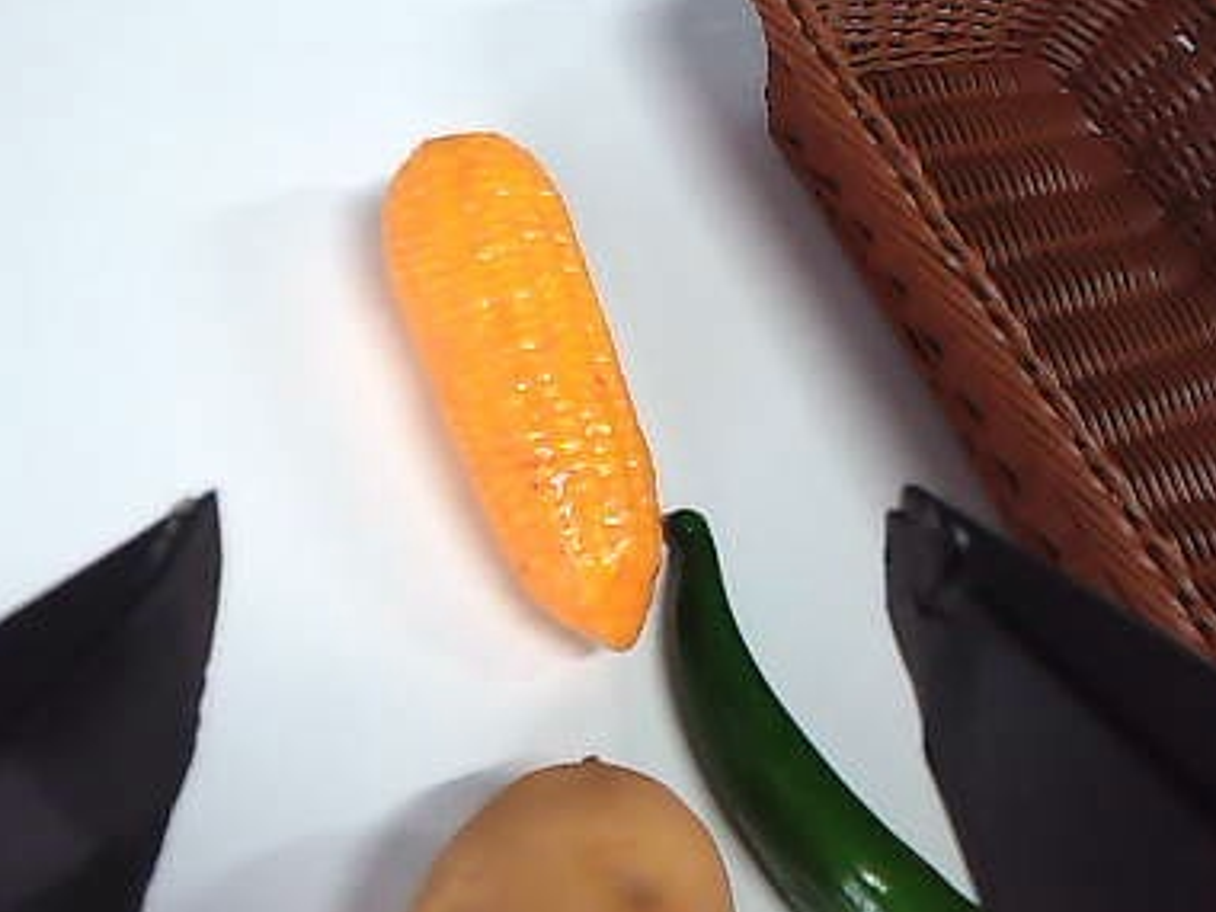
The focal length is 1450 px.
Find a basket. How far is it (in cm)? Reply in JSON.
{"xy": [1144, 283], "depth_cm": 46.7}
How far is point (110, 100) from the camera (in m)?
0.40
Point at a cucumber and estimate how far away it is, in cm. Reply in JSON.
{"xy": [808, 804], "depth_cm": 31.7}
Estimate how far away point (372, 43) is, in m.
0.45
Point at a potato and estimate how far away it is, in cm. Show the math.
Location: (574, 900)
Edges: (420, 886), (731, 886)
Size in pixels = 731 − 420 = 311 px
True size ≈ 5.7 cm
Distance = focal length × true size ÷ size in pixels = 1450 × 5.7 ÷ 311 = 26.6 cm
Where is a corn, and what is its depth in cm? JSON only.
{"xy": [526, 385], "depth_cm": 33.8}
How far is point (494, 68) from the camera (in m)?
0.46
